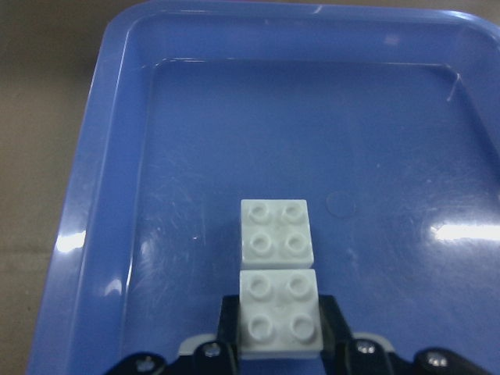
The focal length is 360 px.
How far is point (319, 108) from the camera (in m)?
0.23
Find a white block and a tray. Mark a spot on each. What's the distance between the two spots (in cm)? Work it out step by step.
White block: at (276, 242), depth ~ 16.2 cm
Tray: at (360, 112), depth ~ 23.4 cm
Difference across the image ~ 9.4 cm
Depth difference = 23.4 - 16.2 = 7.2 cm
Straight-line distance = sqrt(difference across the image**2 + depth difference**2) = sqrt(9.4**2 + 7.2**2) = 11.8 cm
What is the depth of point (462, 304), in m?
0.17
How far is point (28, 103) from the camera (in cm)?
21.7
